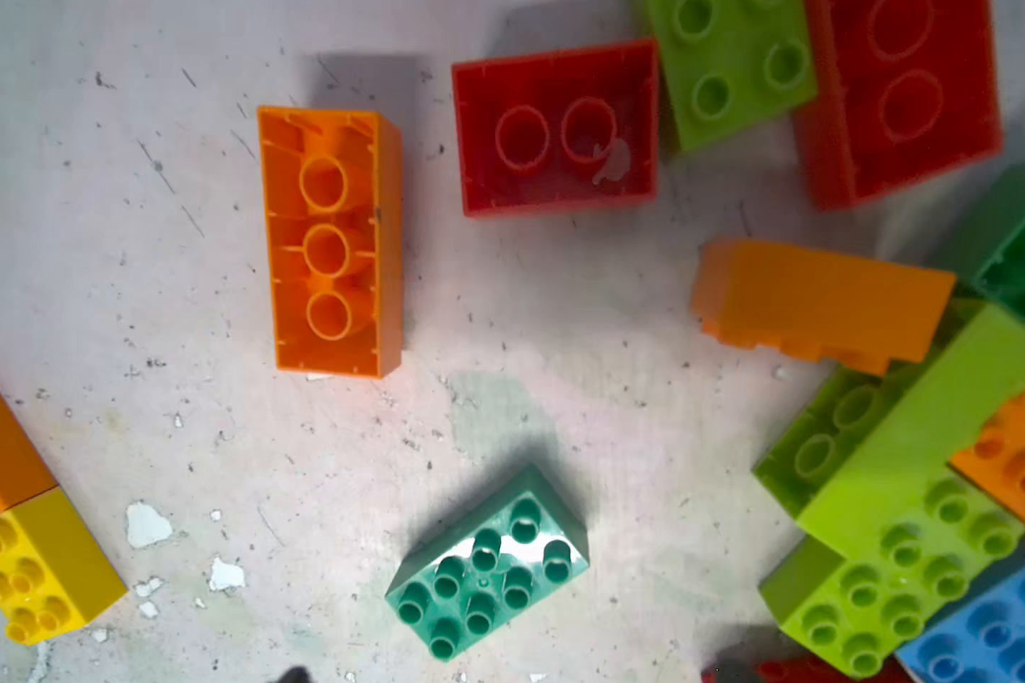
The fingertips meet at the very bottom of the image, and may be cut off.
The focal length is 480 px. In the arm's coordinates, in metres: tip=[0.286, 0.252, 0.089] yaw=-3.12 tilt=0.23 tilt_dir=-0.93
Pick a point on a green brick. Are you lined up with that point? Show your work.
Green brick: at (511, 551)
Going straight down, the gripper lands at: (529, 529)
Gap right in the picture ≈ -0.006 m
Gap up in the picture ≈ -0.008 m
Picture right, in the arm's axes = (cos(yaw), sin(yaw)) = (cos(-3.12), sin(-3.12)) = (-1.000, -0.022)
Picture up, in the arm's axes = (-sin(yaw), cos(yaw)) = (0.022, -1.000)
Move = gap right · picture right + gap up · picture up = -0.006 · (-1.000, -0.022) + (-0.008) · (0.022, -1.000) = (0.006, 0.008) m
New position = tip + move = (0.286, 0.252) + (0.006, 0.008) = (0.292, 0.260) m
Distance to move = √(0.006² + 0.008²) = 0.010 m
Lined up (within 0.02 m)? 0.010 < 0.02, so yes
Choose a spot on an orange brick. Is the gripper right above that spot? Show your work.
Orange brick: at (817, 305)
Going straight down, the gripper lands at: (529, 529)
Gap right in the picture ≈ 0.067 m
Gap up in the picture ≈ 0.066 m
Picture right, in the arm's axes = (cos(yaw), sin(yaw)) = (cos(-3.12), sin(-3.12)) = (-1.000, -0.022)
Picture up, in the arm's axes = (-sin(yaw), cos(yaw)) = (0.022, -1.000)
Move = gap right · picture right + gap up · picture up = 0.067 · (-1.000, -0.022) + 0.066 · (0.022, -1.000) = (-0.066, -0.067) m
New position = tip + move = (0.286, 0.252) + (-0.066, -0.067) = (0.220, 0.185) m
Distance to move = √((-0.066)² + (-0.067)²) = 0.094 m
Lined up (within 0.02 m)? 0.094 ≥ 0.02, so no
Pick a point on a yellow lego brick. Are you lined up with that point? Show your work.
Yellow lego brick: at (34, 558)
Going straight down, the gripper lands at: (529, 529)
Gap right in the picture ≈ -0.188 m
Gap up in the picture ≈ -0.027 m
Picture right, in the arm's axes = (cos(yaw), sin(yaw)) = (cos(-3.12), sin(-3.12)) = (-1.000, -0.022)
Picture up, in the arm's axes = (-sin(yaw), cos(yaw)) = (0.022, -1.000)
Move = gap right · picture right + gap up · picture up = -0.188 · (-1.000, -0.022) + (-0.027) · (0.022, -1.000) = (0.187, 0.031) m
New position = tip + move = (0.286, 0.252) + (0.187, 0.031) = (0.473, 0.283) m
Distance to move = √(0.187² + 0.031²) = 0.190 m
Lined up (within 0.02 m)? 0.190 ≥ 0.02, so no
